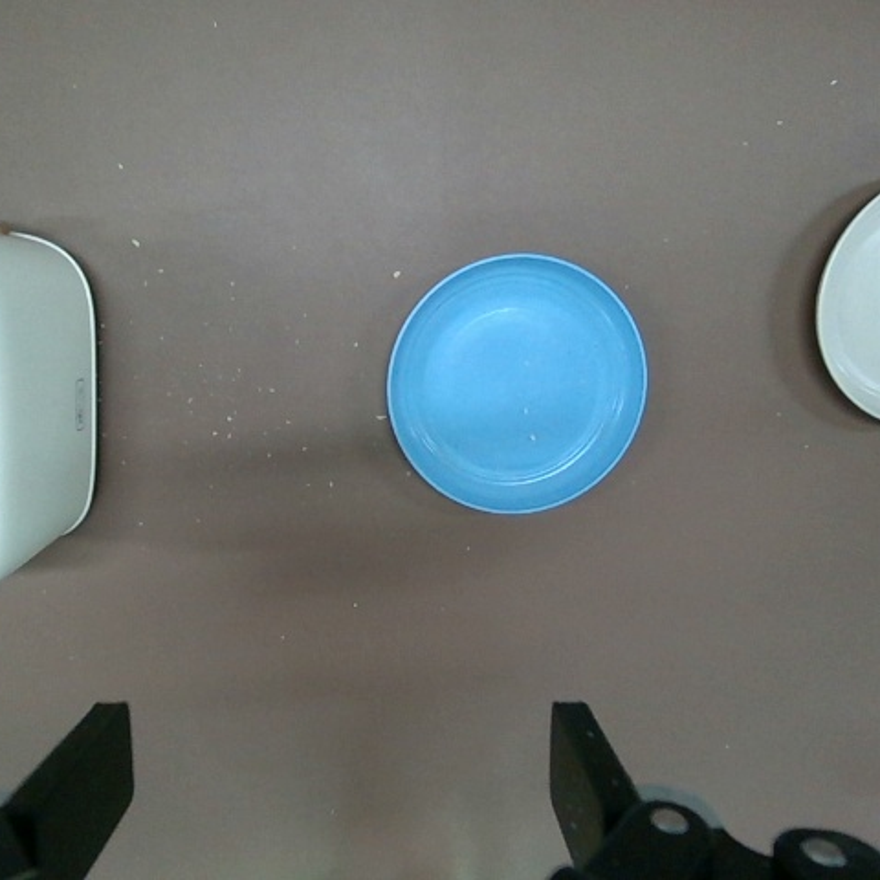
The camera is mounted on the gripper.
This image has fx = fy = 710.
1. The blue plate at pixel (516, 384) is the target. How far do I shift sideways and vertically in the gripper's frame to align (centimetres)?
10.9 right and 7.7 up
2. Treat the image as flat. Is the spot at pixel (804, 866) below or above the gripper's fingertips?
below
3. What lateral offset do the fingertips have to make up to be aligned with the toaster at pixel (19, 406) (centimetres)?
21.2 left
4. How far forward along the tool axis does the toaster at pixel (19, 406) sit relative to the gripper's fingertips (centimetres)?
26.5
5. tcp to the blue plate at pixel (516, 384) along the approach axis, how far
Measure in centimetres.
40.2
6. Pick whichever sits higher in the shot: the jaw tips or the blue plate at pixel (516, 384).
the blue plate at pixel (516, 384)
